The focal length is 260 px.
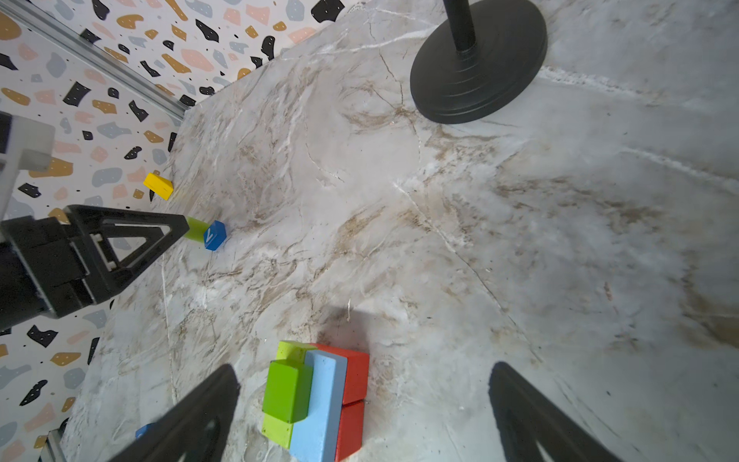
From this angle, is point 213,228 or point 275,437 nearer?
point 275,437

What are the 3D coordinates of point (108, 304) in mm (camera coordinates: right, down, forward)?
(-596, 164, 604)

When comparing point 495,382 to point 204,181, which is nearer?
point 495,382

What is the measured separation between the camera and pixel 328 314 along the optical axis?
243 mm

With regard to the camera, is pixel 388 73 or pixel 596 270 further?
pixel 388 73

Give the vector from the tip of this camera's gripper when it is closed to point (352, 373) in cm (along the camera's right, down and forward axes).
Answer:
(-0.7, 4.7, 9.4)

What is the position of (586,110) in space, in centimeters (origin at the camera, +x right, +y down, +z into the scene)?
(15.4, -7.7, 17.8)

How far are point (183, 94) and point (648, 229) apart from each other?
88.2 centimetres

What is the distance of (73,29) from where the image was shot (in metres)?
0.536

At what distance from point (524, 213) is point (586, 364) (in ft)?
0.291

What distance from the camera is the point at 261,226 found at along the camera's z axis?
13.49 inches

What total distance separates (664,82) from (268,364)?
370 millimetres

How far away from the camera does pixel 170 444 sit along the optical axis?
63 mm

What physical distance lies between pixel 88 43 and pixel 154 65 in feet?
0.406

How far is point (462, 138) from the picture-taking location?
223 millimetres

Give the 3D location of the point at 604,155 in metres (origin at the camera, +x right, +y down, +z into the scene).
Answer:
(0.154, -0.044, 0.165)

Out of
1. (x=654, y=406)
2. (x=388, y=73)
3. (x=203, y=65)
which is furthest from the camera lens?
(x=203, y=65)

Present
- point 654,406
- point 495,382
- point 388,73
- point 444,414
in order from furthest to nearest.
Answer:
point 388,73, point 444,414, point 654,406, point 495,382

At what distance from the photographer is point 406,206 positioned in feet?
0.764

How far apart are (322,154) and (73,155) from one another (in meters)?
0.631

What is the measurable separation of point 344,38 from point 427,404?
0.424 metres

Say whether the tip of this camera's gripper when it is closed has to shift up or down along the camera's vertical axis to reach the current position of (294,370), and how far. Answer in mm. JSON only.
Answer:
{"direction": "down", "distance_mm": 36}

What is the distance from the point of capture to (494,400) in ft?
0.303

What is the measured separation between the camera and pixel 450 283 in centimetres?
19.2

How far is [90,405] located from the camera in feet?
1.521

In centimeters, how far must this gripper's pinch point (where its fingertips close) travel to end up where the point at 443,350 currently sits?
10.8

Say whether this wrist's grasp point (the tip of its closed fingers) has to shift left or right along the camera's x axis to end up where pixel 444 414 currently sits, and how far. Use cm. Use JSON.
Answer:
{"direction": "right", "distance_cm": 5.4}
